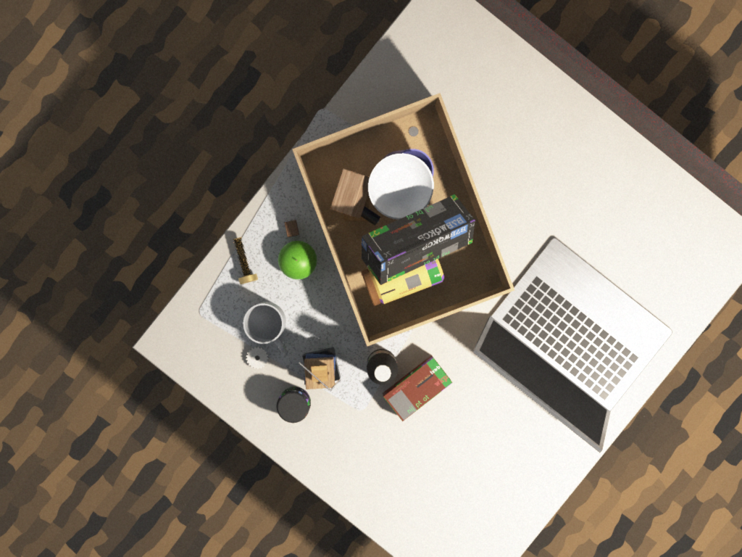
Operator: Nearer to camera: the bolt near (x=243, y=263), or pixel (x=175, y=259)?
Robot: the bolt near (x=243, y=263)
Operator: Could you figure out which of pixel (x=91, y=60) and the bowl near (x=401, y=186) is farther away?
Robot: pixel (x=91, y=60)
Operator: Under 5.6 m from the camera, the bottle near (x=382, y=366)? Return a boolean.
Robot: true
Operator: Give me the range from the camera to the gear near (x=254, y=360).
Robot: around 3.01 m
